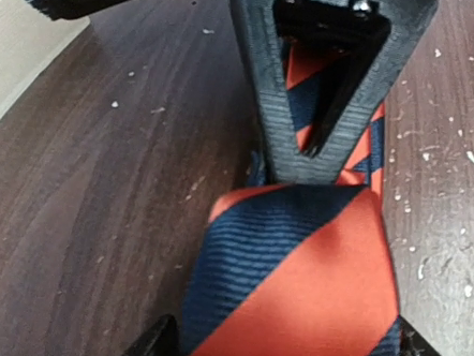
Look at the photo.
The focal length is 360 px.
If the end effector should aim straight at the small roll near <289, 299>, what in-plane move is needed (cm)?
0.1 centimeters to the right / 3.7 centimeters up.
